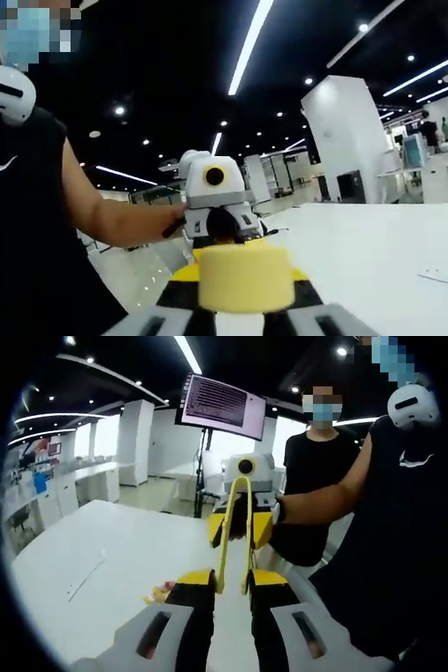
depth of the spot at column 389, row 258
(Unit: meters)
approximately 0.38 metres

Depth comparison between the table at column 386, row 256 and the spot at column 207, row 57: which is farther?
the spot at column 207, row 57

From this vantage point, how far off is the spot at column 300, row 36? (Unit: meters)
approximately 1.87 metres

